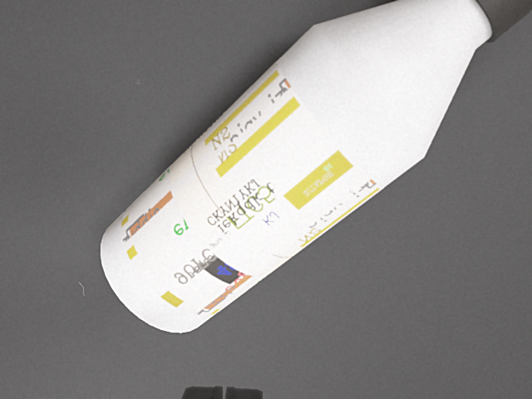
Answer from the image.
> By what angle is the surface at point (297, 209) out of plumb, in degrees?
72
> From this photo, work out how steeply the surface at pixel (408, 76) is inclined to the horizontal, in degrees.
28
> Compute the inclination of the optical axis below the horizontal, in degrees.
67
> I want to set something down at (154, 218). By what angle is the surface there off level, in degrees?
42
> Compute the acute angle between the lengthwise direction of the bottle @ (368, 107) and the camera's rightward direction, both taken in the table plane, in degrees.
43
